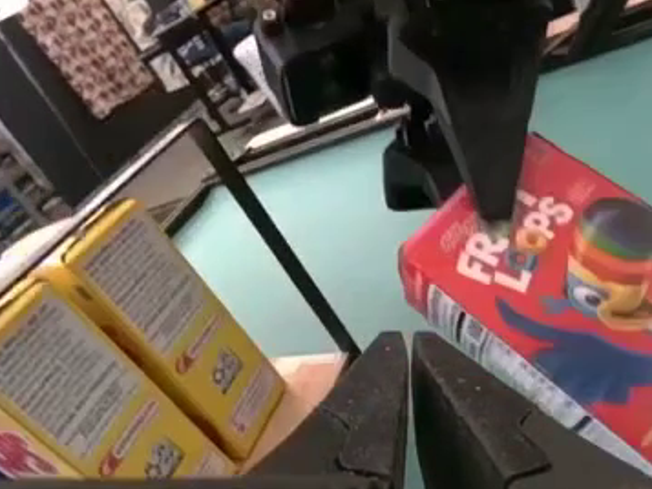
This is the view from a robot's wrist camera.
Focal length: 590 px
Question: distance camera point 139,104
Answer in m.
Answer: 5.500

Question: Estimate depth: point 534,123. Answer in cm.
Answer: 48.2

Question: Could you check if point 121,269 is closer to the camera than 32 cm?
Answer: Yes

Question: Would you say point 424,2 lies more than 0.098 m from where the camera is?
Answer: Yes

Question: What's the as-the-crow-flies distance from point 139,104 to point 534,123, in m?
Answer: 5.479

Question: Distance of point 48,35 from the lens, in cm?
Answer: 507.2

